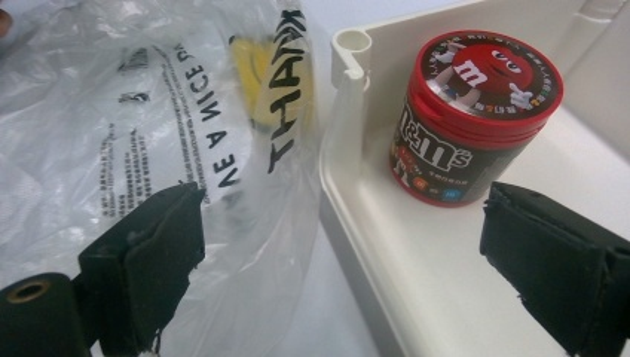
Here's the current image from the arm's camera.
(1) How far away does the surface at (x=291, y=48) sit from the point where this was shot? Roughly is fine. Say it as you would aloud.
Solution: eight inches
(2) From the camera, how far is the surface at (x=103, y=103)? Roughly is fine. Say it as you would aloud.
Solution: nine inches
(3) Depth of the surface at (x=349, y=339) from the viewer? Roughly is fine. Say it as you would aloud.
Solution: six inches
(4) between the surface at (x=201, y=185) and the surface at (x=158, y=201) which is further from camera
Solution: the surface at (x=201, y=185)
(5) I want to know how far the surface at (x=384, y=64) is from the camera. Roughly is fine. Say it as you would aloud.
Solution: seven inches
